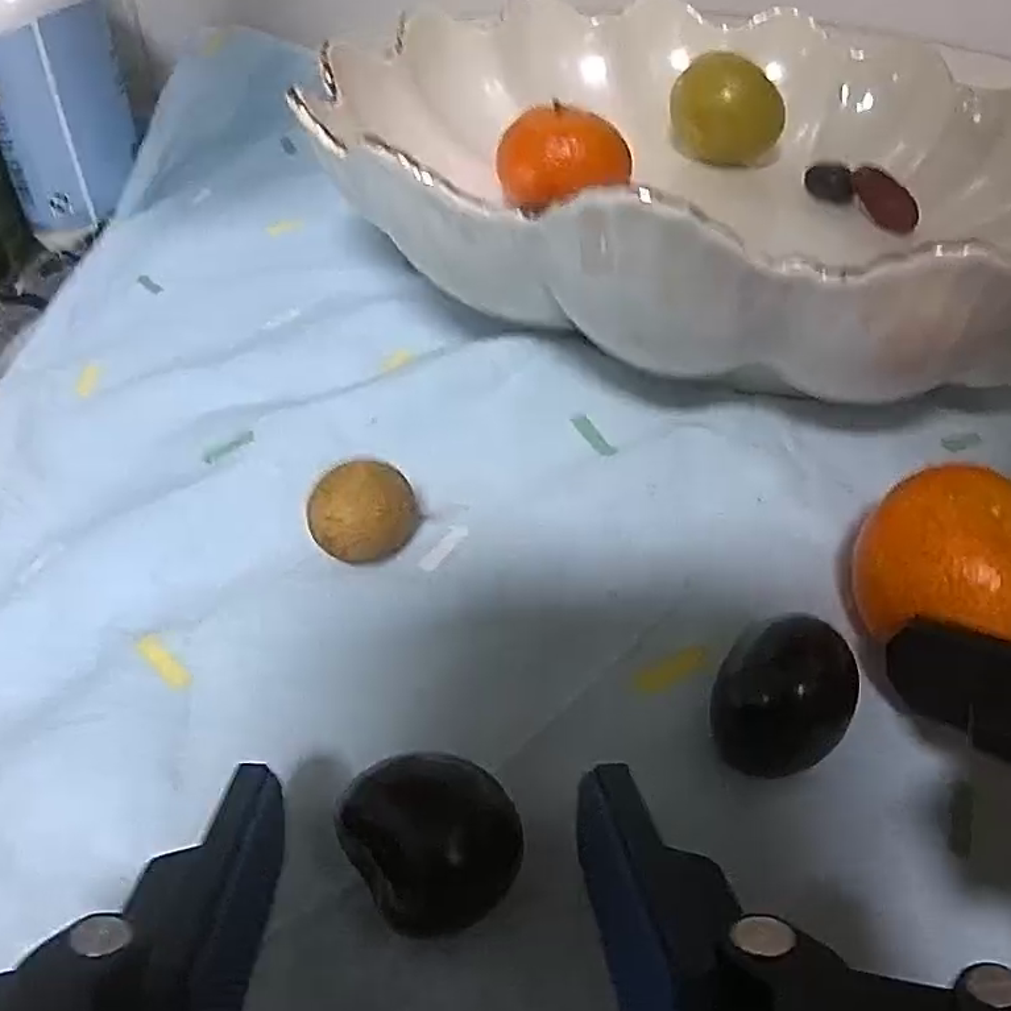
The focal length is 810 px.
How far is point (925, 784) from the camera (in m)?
0.125
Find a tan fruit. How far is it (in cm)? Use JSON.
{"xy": [361, 508], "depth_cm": 16.4}
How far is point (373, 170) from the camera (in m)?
0.164
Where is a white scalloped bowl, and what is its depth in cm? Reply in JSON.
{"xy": [941, 326], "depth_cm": 13.1}
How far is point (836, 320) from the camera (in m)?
0.139
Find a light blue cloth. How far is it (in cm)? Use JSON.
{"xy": [124, 525], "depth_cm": 18.4}
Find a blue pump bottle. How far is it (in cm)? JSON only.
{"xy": [45, 77], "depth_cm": 24.8}
